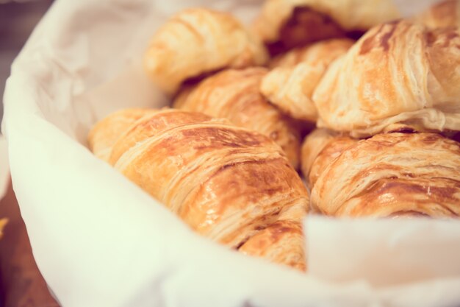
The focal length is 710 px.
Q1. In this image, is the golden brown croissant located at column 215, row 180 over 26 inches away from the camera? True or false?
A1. false

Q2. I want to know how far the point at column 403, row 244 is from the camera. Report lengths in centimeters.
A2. ~28.4 centimeters

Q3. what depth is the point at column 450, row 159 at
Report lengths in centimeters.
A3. ~34.8 centimeters

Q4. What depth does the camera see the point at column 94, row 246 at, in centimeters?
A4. ~30.7 centimeters

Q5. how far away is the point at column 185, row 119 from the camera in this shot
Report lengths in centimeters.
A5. ~37.5 centimeters

